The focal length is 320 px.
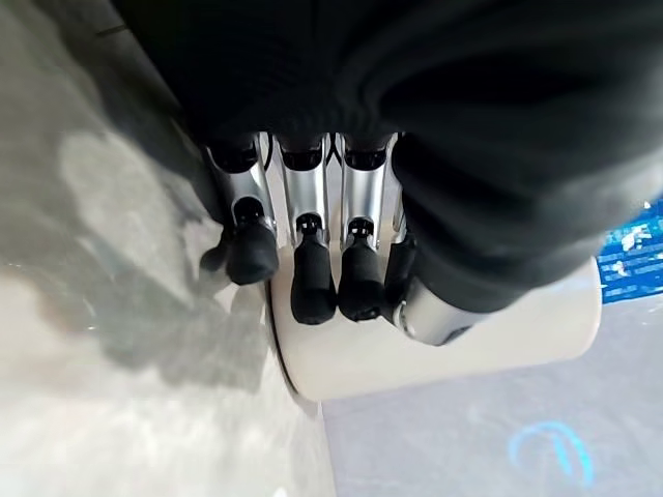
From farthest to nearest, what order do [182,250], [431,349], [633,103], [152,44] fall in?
[431,349]
[182,250]
[152,44]
[633,103]

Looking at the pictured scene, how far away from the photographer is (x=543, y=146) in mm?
48

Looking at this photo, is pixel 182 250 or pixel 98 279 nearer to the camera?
pixel 98 279

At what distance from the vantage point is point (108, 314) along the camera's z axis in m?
0.066

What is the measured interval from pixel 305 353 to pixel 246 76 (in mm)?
140

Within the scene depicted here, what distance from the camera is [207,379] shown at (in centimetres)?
10.3

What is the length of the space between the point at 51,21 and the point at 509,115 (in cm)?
8.4

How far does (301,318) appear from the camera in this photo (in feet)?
0.433

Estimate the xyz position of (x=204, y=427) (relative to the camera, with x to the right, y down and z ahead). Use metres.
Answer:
(-0.039, 0.047, 0.097)

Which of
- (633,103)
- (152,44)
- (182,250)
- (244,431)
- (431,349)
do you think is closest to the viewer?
(633,103)

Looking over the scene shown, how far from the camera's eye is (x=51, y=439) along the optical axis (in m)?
0.050

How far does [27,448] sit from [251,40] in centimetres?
7.4

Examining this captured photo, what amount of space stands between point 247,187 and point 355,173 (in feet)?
0.133

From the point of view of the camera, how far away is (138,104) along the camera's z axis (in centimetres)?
8.5

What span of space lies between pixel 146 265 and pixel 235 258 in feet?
0.117

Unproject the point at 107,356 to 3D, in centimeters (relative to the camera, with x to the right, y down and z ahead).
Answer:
(-4.5, 1.7, 6.4)

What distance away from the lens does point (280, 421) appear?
0.171 metres

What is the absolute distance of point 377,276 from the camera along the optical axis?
0.447 feet

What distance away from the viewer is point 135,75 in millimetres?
86

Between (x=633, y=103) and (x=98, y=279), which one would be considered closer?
(x=633, y=103)

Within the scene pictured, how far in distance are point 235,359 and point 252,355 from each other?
18 millimetres

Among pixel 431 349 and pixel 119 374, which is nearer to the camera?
pixel 119 374

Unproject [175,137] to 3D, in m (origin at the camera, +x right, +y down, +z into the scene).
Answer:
(-0.050, -0.041, 0.101)
